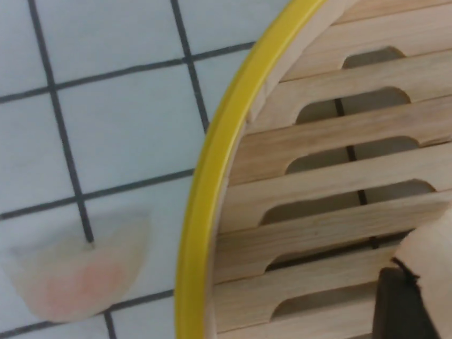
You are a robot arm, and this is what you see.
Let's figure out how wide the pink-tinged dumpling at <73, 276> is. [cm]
2.8 cm.
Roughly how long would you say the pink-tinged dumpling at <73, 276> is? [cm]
4.5 cm.
